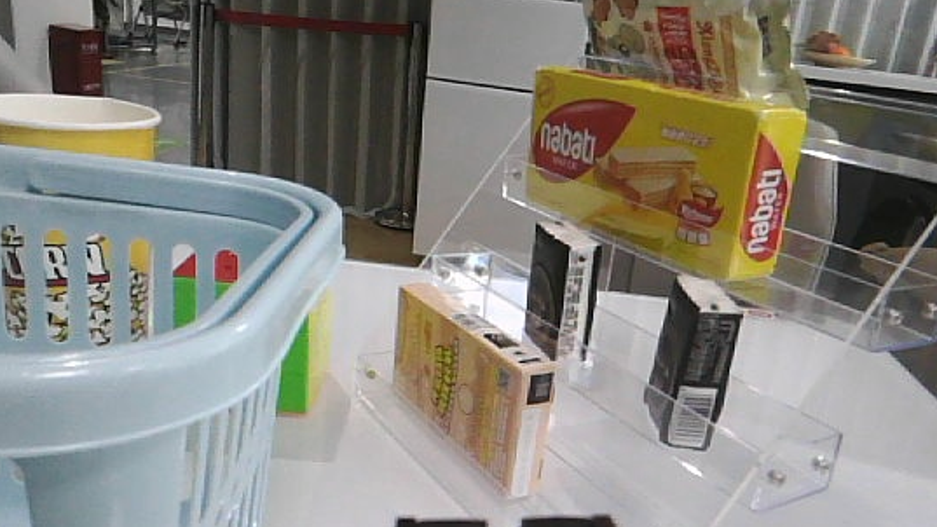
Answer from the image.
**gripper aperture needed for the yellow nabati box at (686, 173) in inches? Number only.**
3.6

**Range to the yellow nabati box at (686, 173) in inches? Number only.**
18.6

